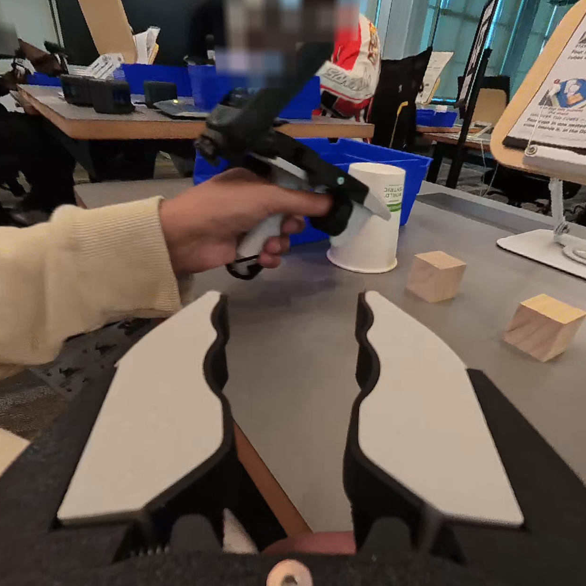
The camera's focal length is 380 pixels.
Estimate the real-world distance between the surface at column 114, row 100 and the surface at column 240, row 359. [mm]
755

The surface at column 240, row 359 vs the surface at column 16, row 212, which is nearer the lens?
surface at column 240, row 359

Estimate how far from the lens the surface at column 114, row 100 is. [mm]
813

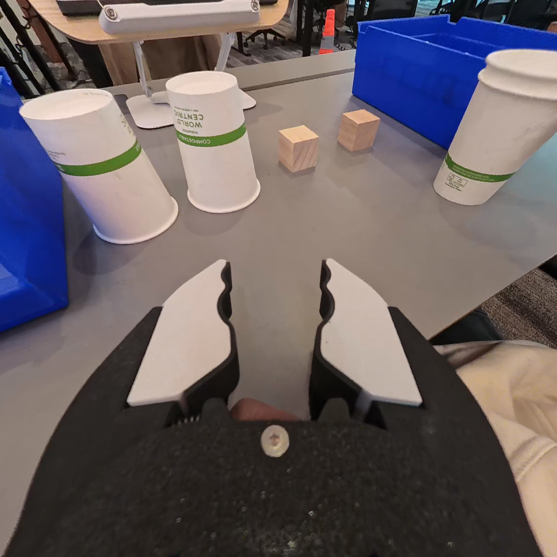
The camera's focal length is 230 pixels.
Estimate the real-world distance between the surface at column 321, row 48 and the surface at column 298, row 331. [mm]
2032

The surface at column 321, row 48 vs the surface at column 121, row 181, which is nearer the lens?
surface at column 121, row 181

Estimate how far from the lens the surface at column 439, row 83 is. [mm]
324

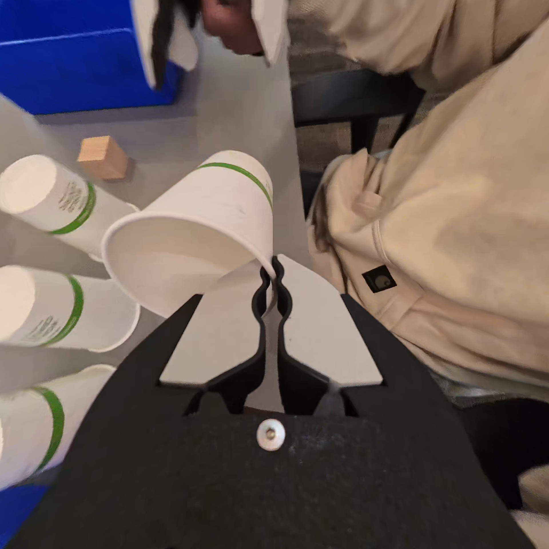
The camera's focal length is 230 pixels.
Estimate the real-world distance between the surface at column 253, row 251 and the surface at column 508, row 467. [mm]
351

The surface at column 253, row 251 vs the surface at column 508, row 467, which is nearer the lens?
surface at column 253, row 251

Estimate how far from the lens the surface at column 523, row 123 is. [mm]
222

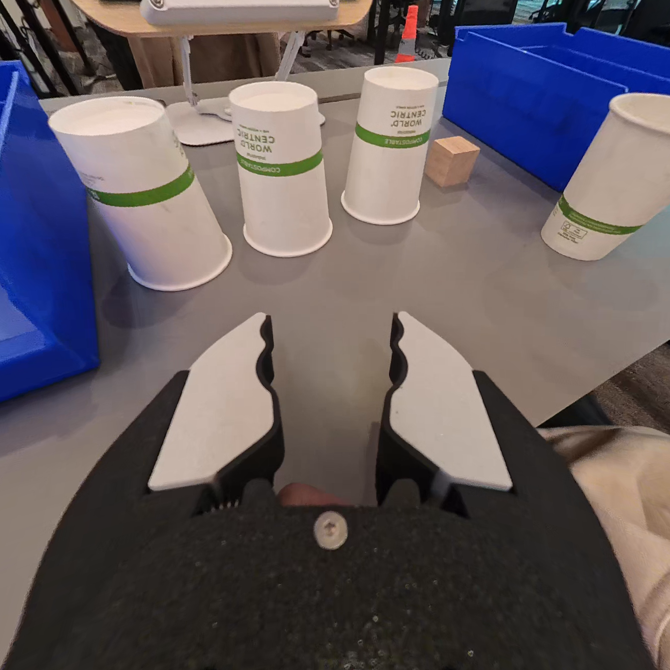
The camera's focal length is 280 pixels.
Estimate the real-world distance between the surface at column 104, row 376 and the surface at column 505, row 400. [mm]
233

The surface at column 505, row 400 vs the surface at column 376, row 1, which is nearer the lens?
surface at column 505, row 400

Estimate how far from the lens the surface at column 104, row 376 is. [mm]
190

